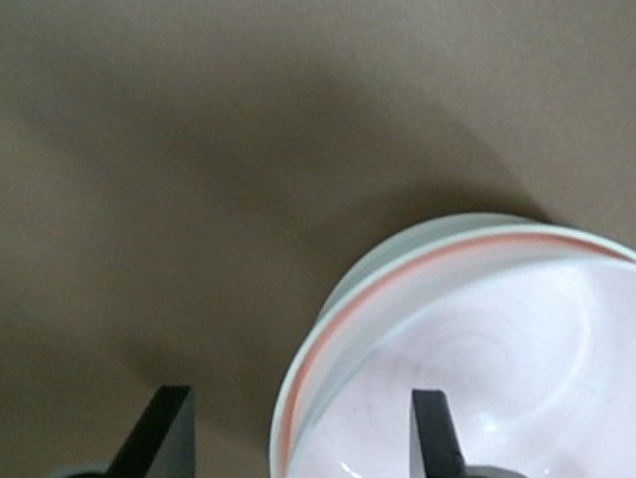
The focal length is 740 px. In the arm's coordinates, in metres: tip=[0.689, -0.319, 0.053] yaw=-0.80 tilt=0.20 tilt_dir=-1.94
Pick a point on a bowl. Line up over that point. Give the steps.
Bowl: at (568, 368)
Going straight down, the gripper lands at: (299, 403)
Offset right in the picture: about 0.080 m
Offset up in the picture: about -0.019 m, ignoring height (the point only appears above the landing spot because of the viewpoint)
Picture right, in the arm's axes = (cos(yaw), sin(yaw)) = (cos(-0.80), sin(-0.80)) = (0.697, -0.717)
Picture up, in the arm's axes = (-sin(yaw), cos(yaw)) = (0.717, 0.697)
Move = offset right * picture right + offset up * picture up = 0.080 * (0.697, -0.717) + (-0.019) * (0.717, 0.697) = (0.042, -0.071) m
Target = tip + move = (0.689, -0.319) + (0.042, -0.071) = (0.731, -0.390) m
Distance to move = sqrt(0.042^2 + (-0.071)^2) = 0.082 m
Lined up already (within 0.02 m)? 0.082 >= 0.02, so no
